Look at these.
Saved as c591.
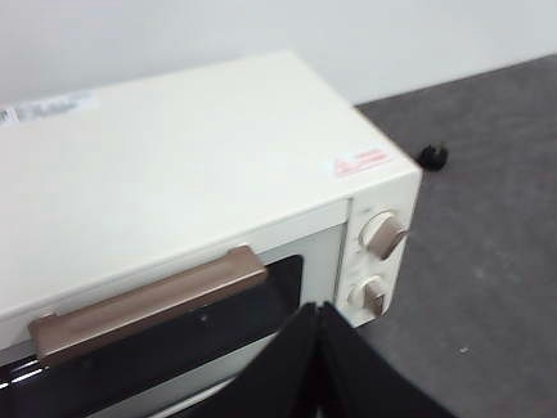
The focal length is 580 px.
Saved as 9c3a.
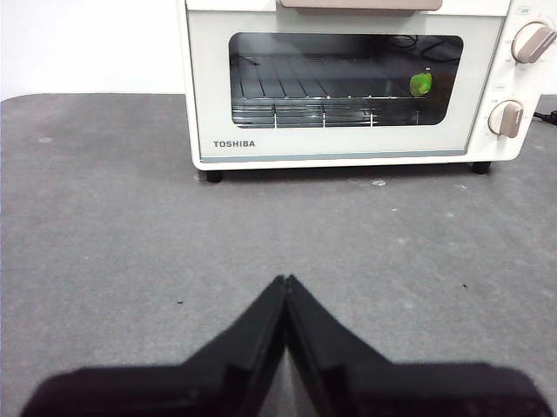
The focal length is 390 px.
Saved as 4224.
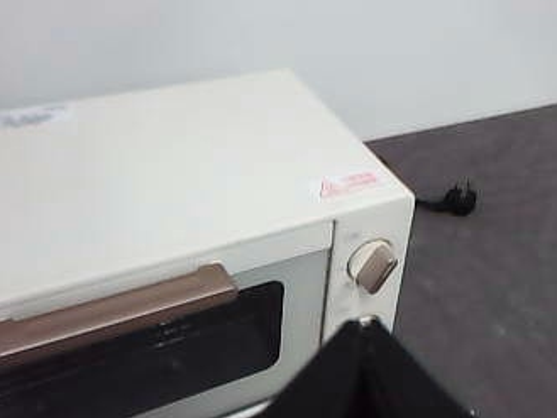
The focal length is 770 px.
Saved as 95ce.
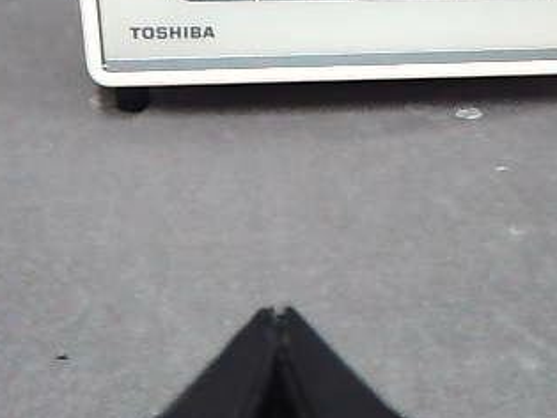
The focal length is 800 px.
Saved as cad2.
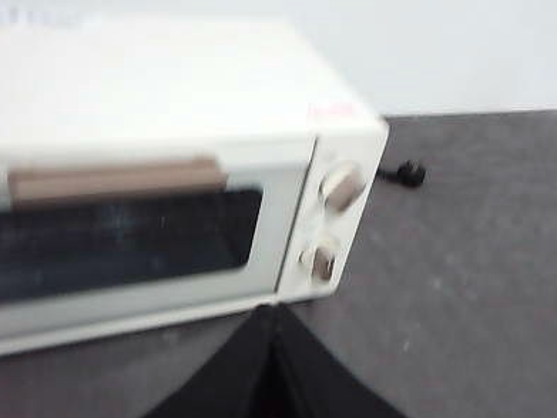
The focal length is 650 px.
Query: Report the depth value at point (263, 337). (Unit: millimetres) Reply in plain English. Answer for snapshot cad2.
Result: Somewhere near 113 mm.
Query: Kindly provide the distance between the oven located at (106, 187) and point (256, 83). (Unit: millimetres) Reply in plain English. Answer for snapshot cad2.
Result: Approximately 172 mm.
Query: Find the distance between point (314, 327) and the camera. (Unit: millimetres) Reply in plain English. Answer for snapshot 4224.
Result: Looks like 568 mm.
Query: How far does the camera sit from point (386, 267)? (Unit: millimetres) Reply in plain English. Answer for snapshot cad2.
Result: 694 mm or so.
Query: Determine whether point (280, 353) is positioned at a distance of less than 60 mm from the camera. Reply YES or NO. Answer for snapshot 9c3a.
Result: NO
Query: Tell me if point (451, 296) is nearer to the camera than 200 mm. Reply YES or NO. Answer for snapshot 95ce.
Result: NO
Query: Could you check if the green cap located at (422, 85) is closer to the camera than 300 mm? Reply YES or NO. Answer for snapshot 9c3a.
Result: NO
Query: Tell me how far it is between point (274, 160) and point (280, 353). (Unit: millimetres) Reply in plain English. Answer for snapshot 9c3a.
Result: It's about 317 mm.
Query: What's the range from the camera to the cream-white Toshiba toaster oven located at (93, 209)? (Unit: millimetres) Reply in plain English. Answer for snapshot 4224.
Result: About 499 mm from the camera.
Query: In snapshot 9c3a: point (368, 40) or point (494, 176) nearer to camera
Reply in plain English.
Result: I'd say point (368, 40).
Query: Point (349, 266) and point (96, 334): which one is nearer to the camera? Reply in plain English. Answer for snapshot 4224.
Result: Should be point (96, 334).
